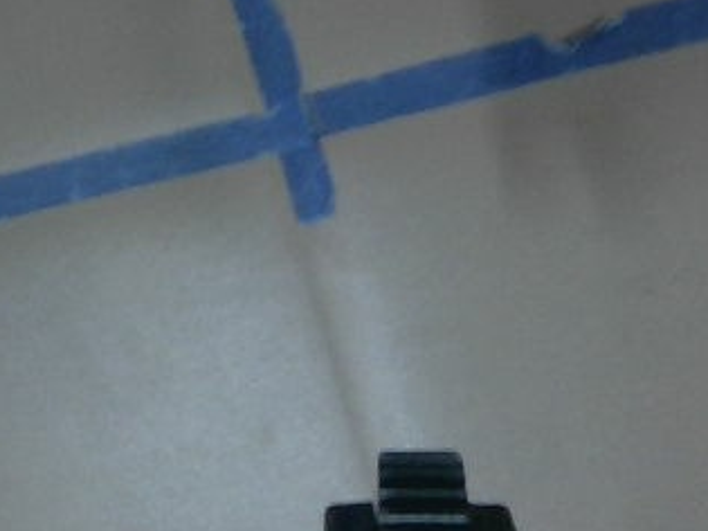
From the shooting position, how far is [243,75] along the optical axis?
0.722 feet

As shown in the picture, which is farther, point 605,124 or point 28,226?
point 28,226

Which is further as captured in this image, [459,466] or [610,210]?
[610,210]

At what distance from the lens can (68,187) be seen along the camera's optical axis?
0.765ft

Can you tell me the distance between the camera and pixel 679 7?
0.205 m

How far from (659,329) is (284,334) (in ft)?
0.270

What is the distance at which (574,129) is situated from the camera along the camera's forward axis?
215 mm

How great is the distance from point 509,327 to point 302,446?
5.6 centimetres

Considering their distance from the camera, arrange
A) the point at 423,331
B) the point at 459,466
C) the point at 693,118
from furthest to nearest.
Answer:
the point at 423,331, the point at 693,118, the point at 459,466

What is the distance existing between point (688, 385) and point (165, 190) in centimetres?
12.2

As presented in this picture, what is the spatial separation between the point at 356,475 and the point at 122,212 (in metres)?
0.081

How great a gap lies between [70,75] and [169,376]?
0.073 metres

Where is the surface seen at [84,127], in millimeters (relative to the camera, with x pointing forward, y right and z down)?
(228, -59, -30)

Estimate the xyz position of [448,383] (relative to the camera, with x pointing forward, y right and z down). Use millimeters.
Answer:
(237, 21, 26)

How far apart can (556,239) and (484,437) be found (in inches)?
1.94

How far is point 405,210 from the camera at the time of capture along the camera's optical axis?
225 mm

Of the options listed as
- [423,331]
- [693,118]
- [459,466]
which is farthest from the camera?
[423,331]

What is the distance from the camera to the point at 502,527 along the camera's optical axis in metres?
0.152

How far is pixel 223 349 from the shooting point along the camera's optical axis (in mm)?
241

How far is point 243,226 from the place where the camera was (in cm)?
23.1

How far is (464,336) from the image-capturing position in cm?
23.3

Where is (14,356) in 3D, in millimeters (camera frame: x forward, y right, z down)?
(249, -80, 21)

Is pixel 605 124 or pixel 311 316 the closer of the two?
pixel 605 124
